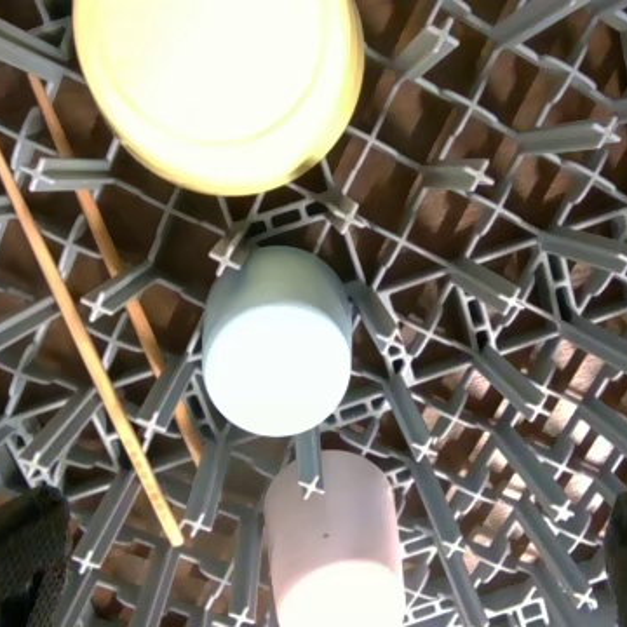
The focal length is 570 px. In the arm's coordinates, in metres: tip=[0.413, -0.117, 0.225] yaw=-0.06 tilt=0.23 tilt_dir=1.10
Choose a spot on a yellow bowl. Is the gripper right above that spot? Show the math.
Yellow bowl: at (225, 77)
Where the gripper would land: (306, 334)
Offset right in the picture ≈ -0.028 m
Offset up in the picture ≈ 0.094 m
Picture right, in the arm's axes = (cos(yaw), sin(yaw)) = (cos(-0.06), sin(-0.06)) = (0.998, -0.060)
Picture up, in the arm's axes = (-sin(yaw), cos(yaw)) = (0.060, 0.998)
Move = offset right × picture right + offset up × picture up = -0.028 × (0.998, -0.060) + 0.094 × (0.060, 0.998) = (-0.022, 0.095) m
Target = tip + move = (0.413, -0.117) + (-0.022, 0.095) = (0.391, -0.022) m
Distance to move = √((-0.022)² + 0.095²) = 0.098 m
Lined up (within 0.02 m)? 0.098 ≥ 0.02, so no
